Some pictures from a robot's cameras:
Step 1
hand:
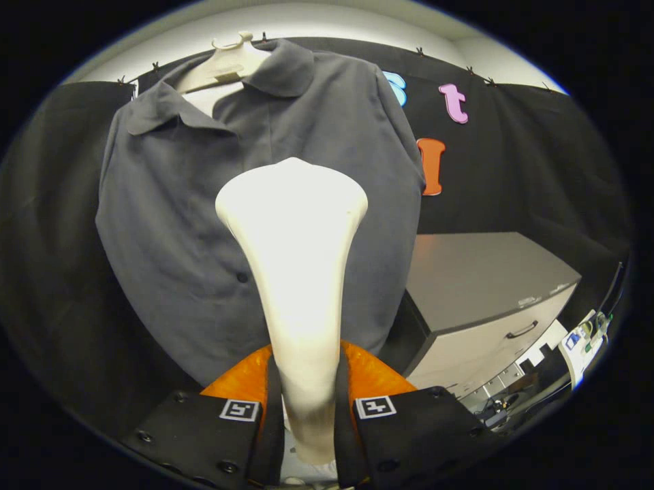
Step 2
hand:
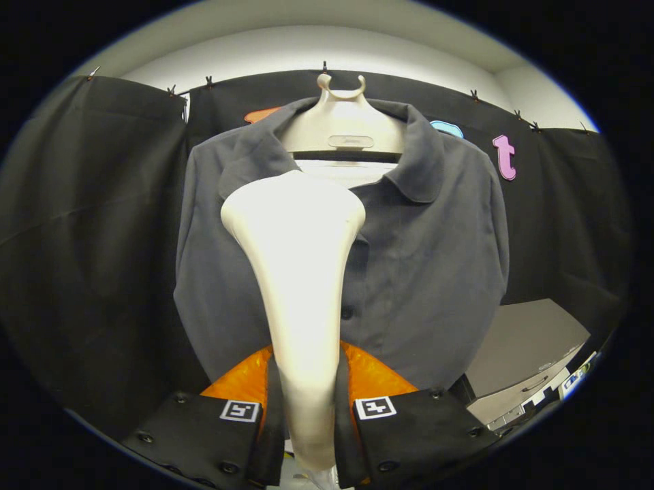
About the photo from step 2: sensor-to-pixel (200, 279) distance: 20.7 cm
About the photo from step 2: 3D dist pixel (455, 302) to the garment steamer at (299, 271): 21.7 cm
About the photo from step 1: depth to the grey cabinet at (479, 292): 31.7 cm
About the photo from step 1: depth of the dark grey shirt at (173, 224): 21.9 cm
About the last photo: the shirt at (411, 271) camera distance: 21.9 cm
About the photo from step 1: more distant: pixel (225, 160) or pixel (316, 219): Pixel (225, 160)
